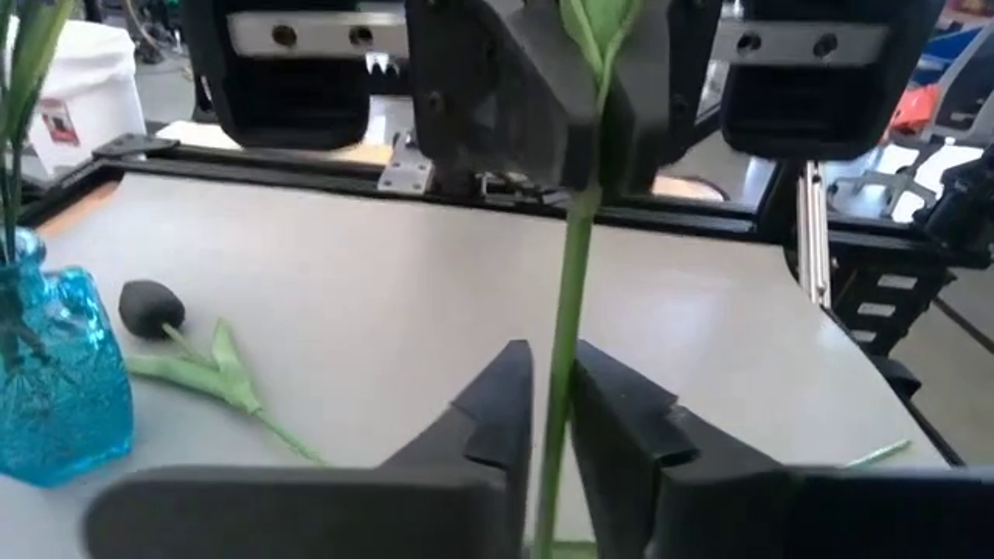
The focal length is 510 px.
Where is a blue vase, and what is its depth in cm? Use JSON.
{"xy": [67, 413], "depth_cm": 23.5}
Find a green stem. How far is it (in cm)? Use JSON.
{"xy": [584, 204], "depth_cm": 7.5}
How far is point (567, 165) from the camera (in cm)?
6.7
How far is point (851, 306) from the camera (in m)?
0.61
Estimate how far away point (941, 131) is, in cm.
251.9
